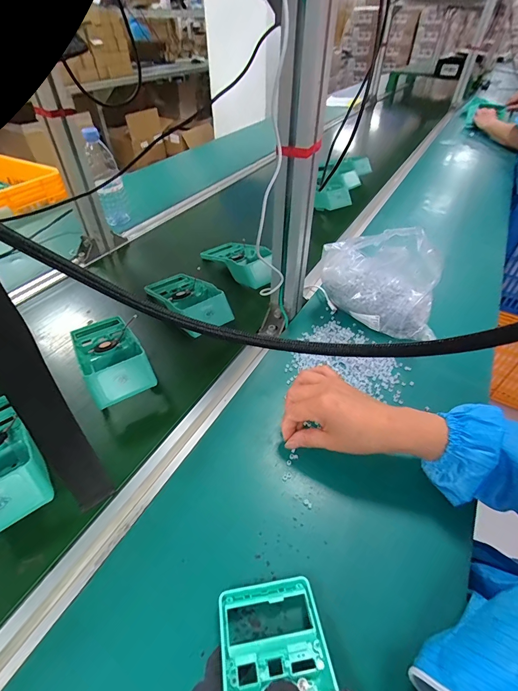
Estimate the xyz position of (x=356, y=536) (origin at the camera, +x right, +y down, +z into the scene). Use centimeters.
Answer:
(9.7, 19.2, 33.8)

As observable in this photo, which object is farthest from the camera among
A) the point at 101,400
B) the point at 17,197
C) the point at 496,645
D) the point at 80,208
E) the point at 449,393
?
the point at 17,197

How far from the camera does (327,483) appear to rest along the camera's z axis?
37.4 cm

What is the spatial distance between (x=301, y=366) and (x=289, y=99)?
32.1 cm

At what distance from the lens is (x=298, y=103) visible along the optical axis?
0.352 m

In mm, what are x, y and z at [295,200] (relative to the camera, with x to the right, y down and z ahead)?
(46, -183, 424)

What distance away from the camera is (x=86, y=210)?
657 mm

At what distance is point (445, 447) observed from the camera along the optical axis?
33.1cm

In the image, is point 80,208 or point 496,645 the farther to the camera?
point 80,208

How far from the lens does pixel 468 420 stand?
0.335 metres

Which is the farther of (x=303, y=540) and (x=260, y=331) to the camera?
(x=260, y=331)

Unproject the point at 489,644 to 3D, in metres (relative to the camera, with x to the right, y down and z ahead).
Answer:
(0.132, 0.171, 0.193)

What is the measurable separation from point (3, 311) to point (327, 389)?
28.8cm

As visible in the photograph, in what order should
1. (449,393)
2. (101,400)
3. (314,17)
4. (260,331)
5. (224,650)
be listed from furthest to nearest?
(260,331)
(449,393)
(101,400)
(314,17)
(224,650)

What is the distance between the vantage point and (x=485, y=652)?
192 millimetres

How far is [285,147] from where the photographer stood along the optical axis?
1.273 ft

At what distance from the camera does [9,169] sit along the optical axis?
1.077 metres

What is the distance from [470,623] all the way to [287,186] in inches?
17.16

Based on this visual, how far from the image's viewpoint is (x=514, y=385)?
1290 mm

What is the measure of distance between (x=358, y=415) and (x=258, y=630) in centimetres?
20.6

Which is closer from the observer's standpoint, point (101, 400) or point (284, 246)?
point (101, 400)

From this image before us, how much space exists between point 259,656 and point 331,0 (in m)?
0.555

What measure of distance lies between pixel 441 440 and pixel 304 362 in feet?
0.692
